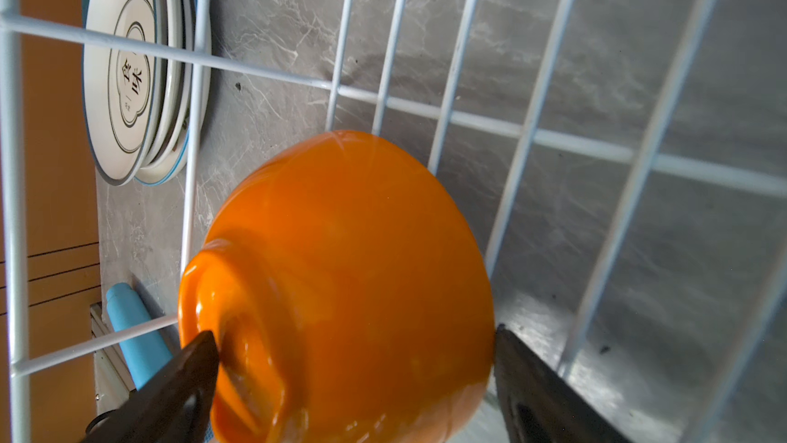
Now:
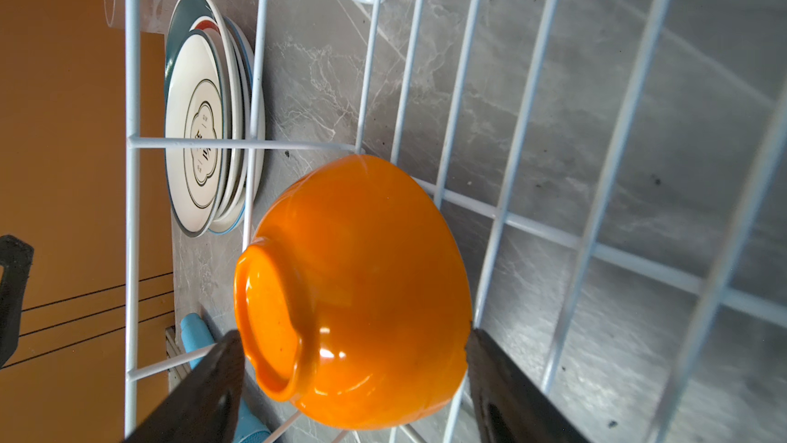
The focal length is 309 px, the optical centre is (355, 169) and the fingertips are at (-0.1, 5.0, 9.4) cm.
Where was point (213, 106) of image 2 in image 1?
[145, 26]
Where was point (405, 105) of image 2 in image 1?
[399, 19]
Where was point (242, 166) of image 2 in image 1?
[180, 104]
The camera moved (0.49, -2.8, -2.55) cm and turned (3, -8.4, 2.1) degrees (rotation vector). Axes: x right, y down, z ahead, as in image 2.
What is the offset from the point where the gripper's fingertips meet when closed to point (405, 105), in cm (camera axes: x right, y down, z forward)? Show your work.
Match in image 1: (399, 19)
Lens distortion: small
Corrected for the turn = (399, 19) rotated by (-3, 8.4, -2.1) degrees = (440, 32)
Disparity in y = 32 - 105 = -73 px
Pixels from centre = 32 - 169 = -137 px
Depth = (focal length * move down - pixels from centre * move ahead) / disparity = (309 * (-2.8) - (-137) * (-2.55)) / (-73) = (-865.2 - 349.35) / (-73) = -1214.55 / (-73) = 16.6 cm
Right of the camera ≈ 2.7 cm
Down from the camera ≈ -3.2 cm
Offset = (right, down, depth) - fingertips = (2.7, -3.2, 16.6) - (-0.1, 5.0, 9.4) = (2.8, -8.2, 7.2) cm
Would the fingertips close on that exact spot? no
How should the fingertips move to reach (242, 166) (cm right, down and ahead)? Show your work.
Match in image 1: (180, 104)
Lens distortion: small, but non-square pixels can throw off triangulation
Depth ≈ 25.1 cm
Right of the camera = (x - centre x) * depth / focal length = (242 - 355) * 25.1 / 309 = -9.2 cm
Down from the camera = (y - centre y) * depth / focal length = (166 - 169) * 25.1 / 309 = -0.2 cm
Offset = (right, down, depth) - fingertips = (-9.2, -0.2, 25.1) - (-0.1, 5.0, 9.4) = (-9.1, -5.2, 15.7) cm
Would the fingertips close on that exact spot? no
